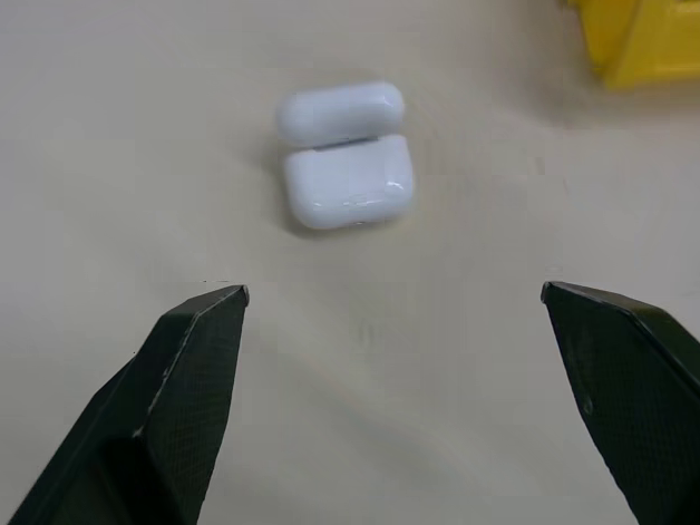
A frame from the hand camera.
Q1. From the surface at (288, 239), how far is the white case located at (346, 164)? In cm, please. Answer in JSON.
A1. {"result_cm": 3.9}

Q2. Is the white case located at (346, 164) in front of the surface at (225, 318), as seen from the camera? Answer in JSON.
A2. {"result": false}

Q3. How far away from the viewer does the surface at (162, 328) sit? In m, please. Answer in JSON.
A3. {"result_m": 0.070}

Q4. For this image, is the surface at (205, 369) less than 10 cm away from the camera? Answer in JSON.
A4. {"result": true}

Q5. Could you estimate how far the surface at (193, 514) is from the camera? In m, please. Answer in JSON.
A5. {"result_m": 0.066}

